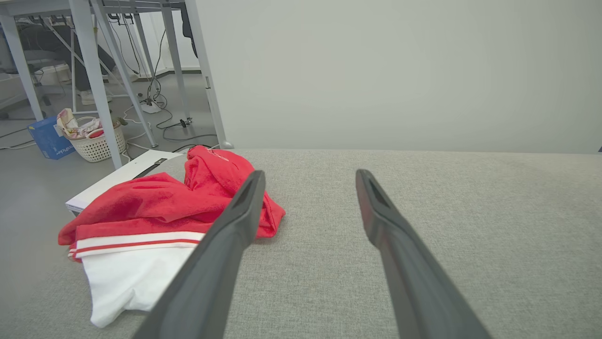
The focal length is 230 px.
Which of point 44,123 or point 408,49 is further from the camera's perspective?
point 44,123

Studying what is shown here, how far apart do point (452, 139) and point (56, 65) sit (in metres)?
2.739

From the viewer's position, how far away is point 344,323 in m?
0.200

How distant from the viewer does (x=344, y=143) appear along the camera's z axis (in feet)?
2.308

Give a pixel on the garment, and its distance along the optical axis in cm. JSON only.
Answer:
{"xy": [155, 207], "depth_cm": 25.1}

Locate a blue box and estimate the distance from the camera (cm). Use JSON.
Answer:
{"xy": [46, 138], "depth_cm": 112.2}

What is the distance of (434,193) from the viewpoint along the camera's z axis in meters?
0.332

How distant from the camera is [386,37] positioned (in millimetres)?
535

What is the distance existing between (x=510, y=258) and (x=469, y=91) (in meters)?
0.479

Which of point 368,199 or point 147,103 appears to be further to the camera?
point 147,103

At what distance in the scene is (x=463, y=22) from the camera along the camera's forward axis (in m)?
0.495

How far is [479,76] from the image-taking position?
548mm

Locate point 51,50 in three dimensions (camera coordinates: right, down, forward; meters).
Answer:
(-1.911, -0.848, 1.639)

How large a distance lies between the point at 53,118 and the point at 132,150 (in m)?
0.446

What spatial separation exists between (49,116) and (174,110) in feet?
3.651

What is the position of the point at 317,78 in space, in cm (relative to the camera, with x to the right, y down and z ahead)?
(4.4, -22.1, 60.9)

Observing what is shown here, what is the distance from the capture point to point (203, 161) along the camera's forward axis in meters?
0.313

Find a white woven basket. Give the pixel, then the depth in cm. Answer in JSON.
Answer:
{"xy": [97, 143], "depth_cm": 110.8}

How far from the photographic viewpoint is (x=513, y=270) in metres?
0.230

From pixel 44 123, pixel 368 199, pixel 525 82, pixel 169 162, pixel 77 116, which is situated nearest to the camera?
pixel 368 199
